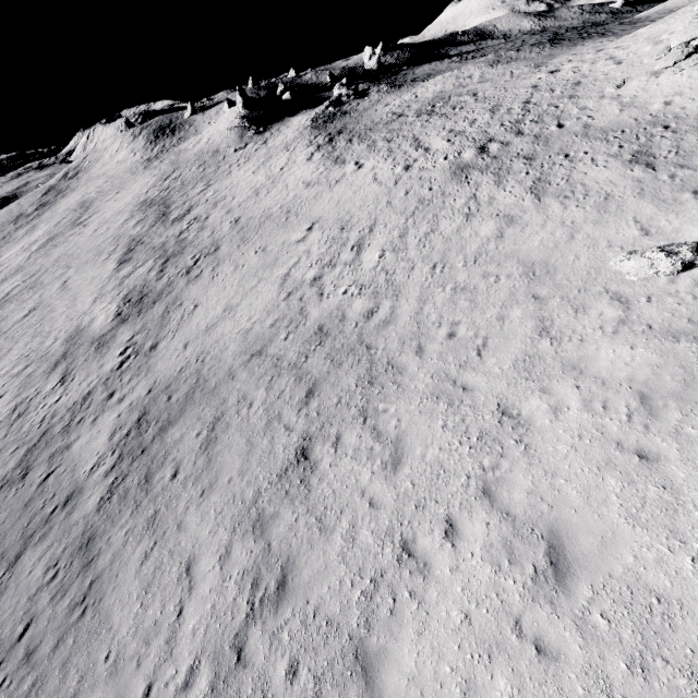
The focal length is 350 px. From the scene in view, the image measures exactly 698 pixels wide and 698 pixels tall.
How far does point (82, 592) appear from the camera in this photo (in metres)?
9.54

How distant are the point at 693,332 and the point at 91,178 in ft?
286

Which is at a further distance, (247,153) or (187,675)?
(247,153)

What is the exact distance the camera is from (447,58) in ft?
234

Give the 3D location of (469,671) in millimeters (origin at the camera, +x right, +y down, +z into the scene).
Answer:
(2052, 5487, 5941)

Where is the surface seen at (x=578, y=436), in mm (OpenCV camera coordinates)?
(5209, 1992, 7918)

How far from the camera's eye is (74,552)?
10562 millimetres

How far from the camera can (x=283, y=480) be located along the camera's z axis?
406 inches

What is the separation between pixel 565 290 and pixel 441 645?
10.2m

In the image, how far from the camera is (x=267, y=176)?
105 feet

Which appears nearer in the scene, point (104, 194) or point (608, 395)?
point (608, 395)

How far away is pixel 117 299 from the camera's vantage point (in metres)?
23.6

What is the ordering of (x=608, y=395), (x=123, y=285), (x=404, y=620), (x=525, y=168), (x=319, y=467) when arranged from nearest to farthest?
(x=404, y=620)
(x=608, y=395)
(x=319, y=467)
(x=525, y=168)
(x=123, y=285)

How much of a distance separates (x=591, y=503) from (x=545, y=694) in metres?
3.25

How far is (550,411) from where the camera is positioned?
340 inches

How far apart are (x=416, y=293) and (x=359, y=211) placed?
946cm

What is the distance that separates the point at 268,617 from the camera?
774 centimetres

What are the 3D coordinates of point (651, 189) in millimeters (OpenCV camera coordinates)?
(10955, -5783, 12633)

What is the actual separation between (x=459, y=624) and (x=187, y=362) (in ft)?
47.4

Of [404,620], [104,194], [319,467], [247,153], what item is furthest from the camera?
[104,194]

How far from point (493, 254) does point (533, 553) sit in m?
10.7

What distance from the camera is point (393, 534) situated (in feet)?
26.7

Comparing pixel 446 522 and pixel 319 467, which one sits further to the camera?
pixel 319 467
